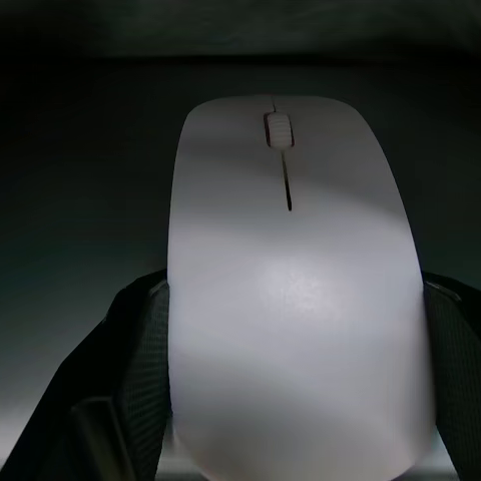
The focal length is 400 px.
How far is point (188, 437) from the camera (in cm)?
7.7
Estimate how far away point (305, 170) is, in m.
0.10
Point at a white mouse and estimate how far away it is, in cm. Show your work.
Pixel: (300, 370)
Edge pixels: (170, 288), (422, 288)
Size in pixels = 422 - 170 = 252 px
Actual size: about 5.3 cm
Depth = focal length * actual size / size in pixels = 400 * 5.3 / 252 = 8.4 cm
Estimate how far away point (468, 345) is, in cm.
6.9
